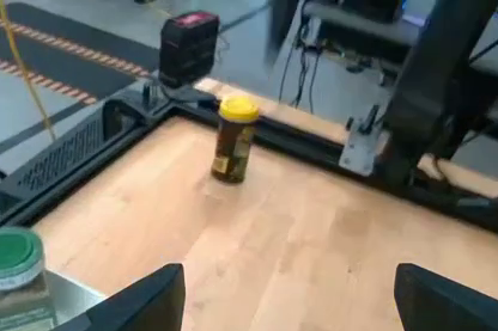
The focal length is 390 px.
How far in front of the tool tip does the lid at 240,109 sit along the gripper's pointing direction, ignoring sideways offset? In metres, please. About 0.400 m, forward only.
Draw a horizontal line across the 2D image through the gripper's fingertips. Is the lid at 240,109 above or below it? The lid at 240,109 appears above the gripper's fingertips in the 2D image.
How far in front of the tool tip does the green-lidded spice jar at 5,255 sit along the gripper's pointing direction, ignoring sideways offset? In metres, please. About 0.125 m, forward only.
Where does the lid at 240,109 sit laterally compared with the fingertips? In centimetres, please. Should be 2.7 cm to the left.
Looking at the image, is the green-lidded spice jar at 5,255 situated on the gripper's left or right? It's left for the green-lidded spice jar at 5,255.
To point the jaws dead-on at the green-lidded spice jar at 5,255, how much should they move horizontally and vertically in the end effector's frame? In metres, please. Shift 0.168 m to the left and 0.050 m down.
